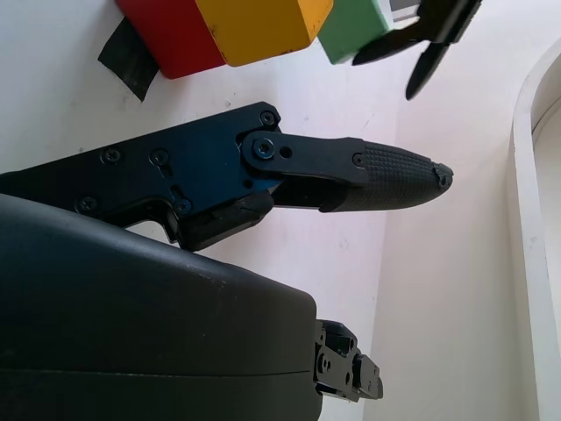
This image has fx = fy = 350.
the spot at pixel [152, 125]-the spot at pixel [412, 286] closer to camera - The spot at pixel [152, 125]
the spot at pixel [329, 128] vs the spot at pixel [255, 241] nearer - The spot at pixel [255, 241]
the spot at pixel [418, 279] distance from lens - 69.9 cm
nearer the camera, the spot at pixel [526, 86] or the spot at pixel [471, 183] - The spot at pixel [526, 86]
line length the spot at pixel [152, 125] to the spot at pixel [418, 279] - 64.3 cm
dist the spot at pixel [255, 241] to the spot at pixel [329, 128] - 18.5 cm
